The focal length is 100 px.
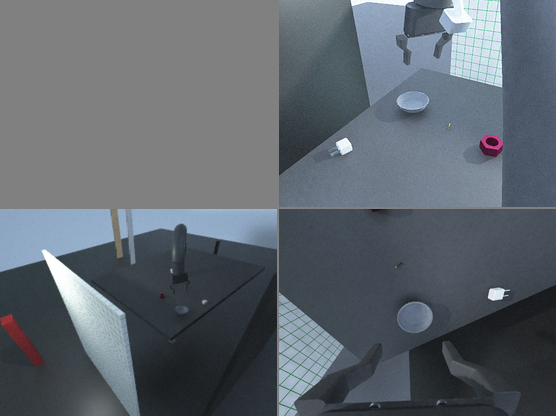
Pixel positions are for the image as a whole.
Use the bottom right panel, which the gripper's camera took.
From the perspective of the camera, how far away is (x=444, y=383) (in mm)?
467

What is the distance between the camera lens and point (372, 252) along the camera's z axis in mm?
191

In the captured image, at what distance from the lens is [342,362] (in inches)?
55.79

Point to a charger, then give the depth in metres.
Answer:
(496, 293), 0.232 metres

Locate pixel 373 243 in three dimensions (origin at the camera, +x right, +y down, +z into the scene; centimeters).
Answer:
(-7.9, -12.4, 18.5)

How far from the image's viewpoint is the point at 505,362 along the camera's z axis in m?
0.427

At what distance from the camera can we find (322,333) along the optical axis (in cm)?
51.2

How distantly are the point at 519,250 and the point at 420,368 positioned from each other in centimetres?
60.9

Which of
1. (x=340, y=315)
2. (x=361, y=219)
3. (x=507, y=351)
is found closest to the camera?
(x=361, y=219)

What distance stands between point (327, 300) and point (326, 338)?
1.396 feet

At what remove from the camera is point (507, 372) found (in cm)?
39.7

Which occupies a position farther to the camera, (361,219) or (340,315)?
(340,315)

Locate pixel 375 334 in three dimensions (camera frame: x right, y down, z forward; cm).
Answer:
(-11.0, 5.7, 27.2)

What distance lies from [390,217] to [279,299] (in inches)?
22.82

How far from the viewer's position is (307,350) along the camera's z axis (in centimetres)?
42.9

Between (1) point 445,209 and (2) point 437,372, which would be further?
(2) point 437,372

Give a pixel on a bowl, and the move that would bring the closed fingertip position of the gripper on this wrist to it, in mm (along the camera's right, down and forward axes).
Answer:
[414,317], offset (0, -29, 139)

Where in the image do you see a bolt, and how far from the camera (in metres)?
(398, 265), 0.201 metres

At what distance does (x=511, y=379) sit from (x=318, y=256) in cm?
65.4

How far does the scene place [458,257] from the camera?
0.685 feet
